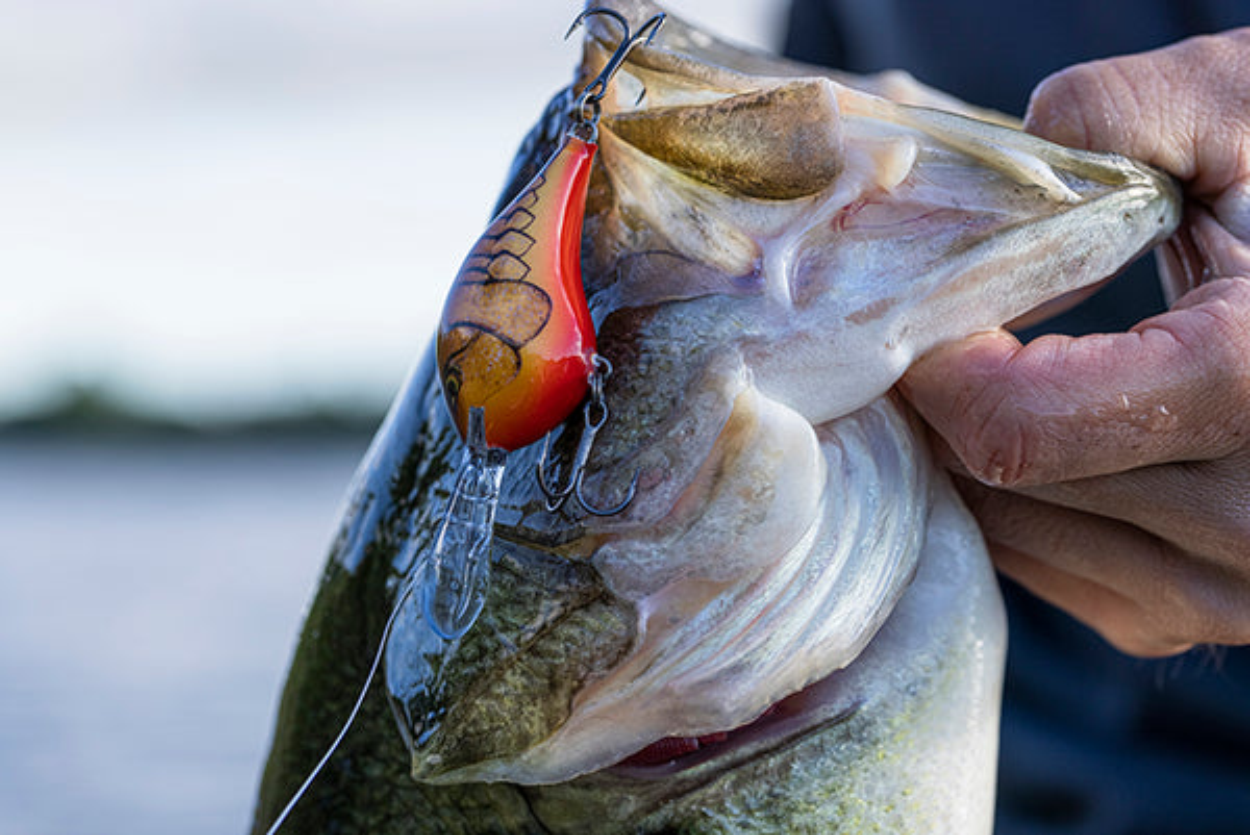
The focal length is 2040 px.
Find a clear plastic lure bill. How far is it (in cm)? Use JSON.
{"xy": [463, 540], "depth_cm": 29.1}
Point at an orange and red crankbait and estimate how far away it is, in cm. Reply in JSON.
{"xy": [521, 309], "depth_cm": 28.0}
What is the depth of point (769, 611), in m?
0.293
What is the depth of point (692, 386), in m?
0.284
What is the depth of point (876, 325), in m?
0.290
